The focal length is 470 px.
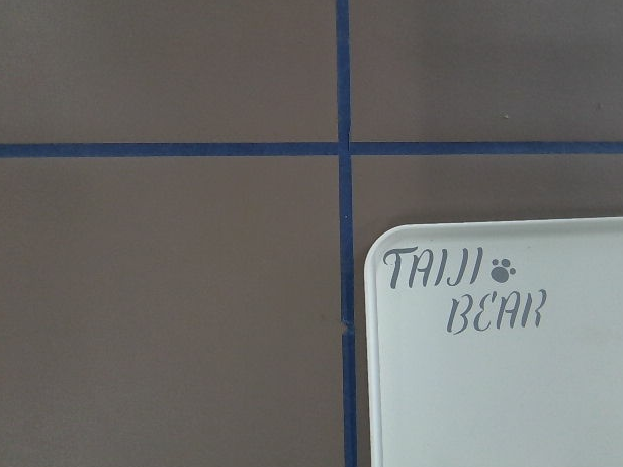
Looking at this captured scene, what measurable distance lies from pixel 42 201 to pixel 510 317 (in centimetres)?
36.1

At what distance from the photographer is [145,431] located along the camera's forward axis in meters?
0.347

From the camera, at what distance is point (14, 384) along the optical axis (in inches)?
13.35

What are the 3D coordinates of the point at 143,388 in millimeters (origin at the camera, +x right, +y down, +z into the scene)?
(-124, 114, 347)

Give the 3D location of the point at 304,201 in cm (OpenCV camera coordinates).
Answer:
(-0.5, -2.4, 35.5)

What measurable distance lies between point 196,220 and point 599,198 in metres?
0.316

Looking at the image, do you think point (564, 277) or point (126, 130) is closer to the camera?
point (126, 130)

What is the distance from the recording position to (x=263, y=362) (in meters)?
0.354

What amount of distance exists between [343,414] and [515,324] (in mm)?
151

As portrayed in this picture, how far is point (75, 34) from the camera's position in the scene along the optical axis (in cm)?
33.9

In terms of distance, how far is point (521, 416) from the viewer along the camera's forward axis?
0.368 m

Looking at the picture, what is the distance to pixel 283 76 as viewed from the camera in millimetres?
352

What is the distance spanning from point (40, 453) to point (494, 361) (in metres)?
0.345

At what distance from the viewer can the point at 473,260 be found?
36.4 cm

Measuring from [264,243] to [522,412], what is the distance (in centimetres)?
24.2

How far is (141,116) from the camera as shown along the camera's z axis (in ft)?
1.129

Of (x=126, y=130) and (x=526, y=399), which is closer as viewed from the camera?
(x=126, y=130)

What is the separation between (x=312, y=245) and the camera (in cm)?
35.6

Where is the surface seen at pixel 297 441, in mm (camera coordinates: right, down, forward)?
(-10, 158, 356)
